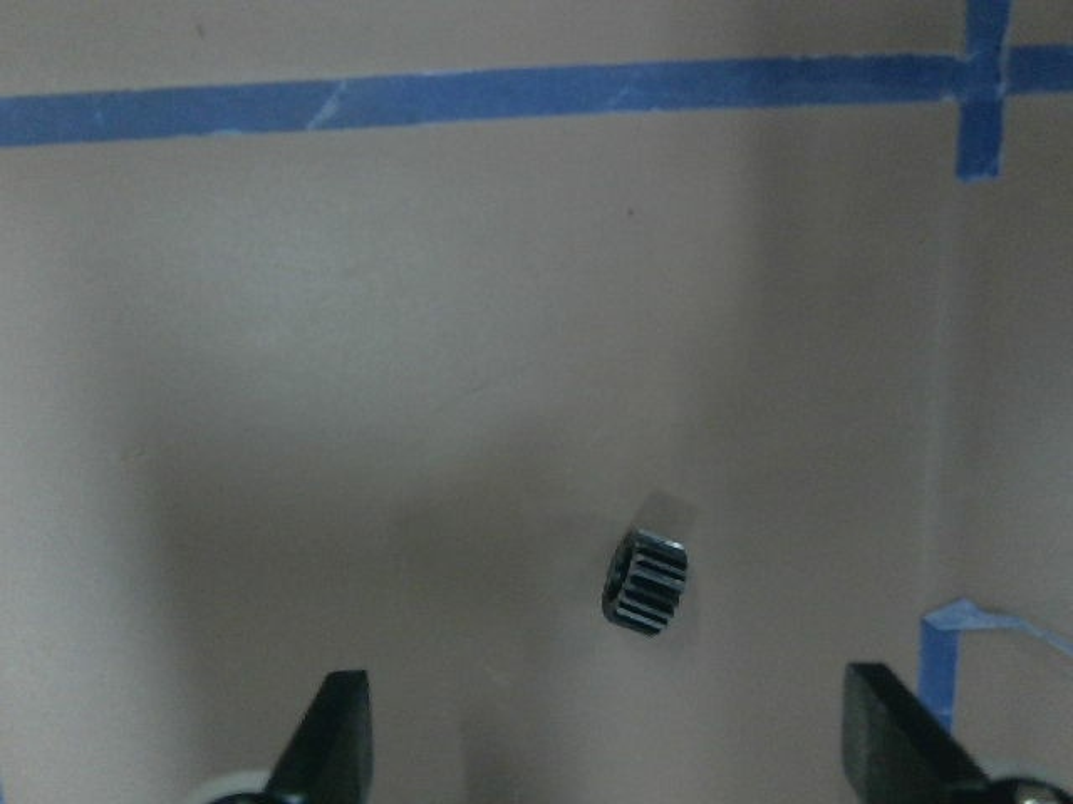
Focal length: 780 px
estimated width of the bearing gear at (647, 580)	0.018 meters.
